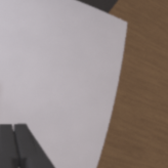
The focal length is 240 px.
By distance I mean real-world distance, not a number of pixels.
measured distance point (147, 7) to point (59, 45) - 46.1 inches.
point (52, 9) observed depth - 20.2 inches.
depth of point (67, 111) - 18.2 inches.
farther item, point (147, 7) vs point (59, 45) - Point (147, 7).
d(point (52, 9), point (67, 111)) - 8.8 inches.
